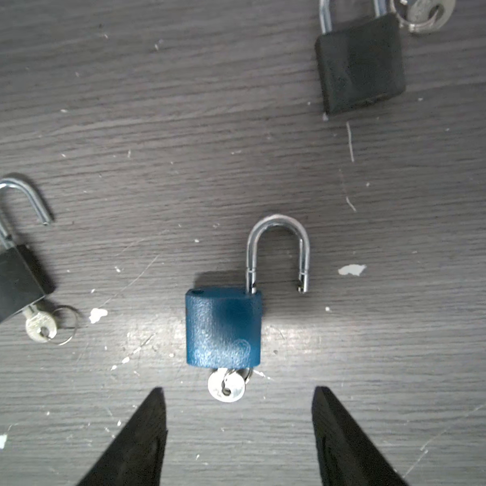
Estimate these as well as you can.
Which side of the frame, left or right, would you cut away to lose the black padlock at (360,51) while keeping the silver shackle at (276,220)? right
If the gripper swept sideways toward the black padlock at (360,51), which of its sides, right or left, would the gripper reach last, as seen from the camera? right
